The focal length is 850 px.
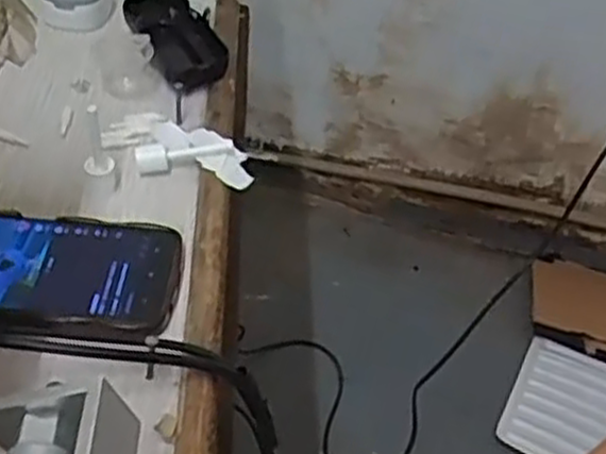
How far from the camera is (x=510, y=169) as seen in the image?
1.561 m

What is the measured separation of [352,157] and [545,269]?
42.4 cm

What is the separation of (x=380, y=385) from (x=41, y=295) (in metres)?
0.980

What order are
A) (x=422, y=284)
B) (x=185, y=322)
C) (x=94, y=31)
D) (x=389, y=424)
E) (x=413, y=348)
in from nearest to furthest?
(x=185, y=322)
(x=94, y=31)
(x=389, y=424)
(x=413, y=348)
(x=422, y=284)

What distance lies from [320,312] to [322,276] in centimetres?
9.7

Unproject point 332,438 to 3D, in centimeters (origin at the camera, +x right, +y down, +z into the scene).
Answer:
(4.4, 32.2, 129.6)

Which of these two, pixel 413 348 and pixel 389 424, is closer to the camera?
pixel 389 424

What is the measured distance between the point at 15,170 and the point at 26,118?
0.055 meters

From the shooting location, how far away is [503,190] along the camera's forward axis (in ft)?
5.245

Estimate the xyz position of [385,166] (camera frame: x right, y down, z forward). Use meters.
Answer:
(0.160, -0.118, 1.661)

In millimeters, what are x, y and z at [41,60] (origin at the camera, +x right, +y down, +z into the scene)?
(-197, -126, 631)

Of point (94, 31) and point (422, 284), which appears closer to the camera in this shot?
point (94, 31)

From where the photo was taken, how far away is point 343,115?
1613 millimetres

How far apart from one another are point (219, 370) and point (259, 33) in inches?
44.74

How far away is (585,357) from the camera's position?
1.452 meters

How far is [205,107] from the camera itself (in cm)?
62.6

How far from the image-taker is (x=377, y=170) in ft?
5.494

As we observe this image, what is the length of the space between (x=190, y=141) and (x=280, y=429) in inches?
30.86

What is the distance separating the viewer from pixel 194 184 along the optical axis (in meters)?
0.557

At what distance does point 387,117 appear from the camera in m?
1.601

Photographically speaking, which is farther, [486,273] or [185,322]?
[486,273]

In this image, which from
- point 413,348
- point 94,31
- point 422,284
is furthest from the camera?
point 422,284

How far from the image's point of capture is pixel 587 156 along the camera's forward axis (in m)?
1.515
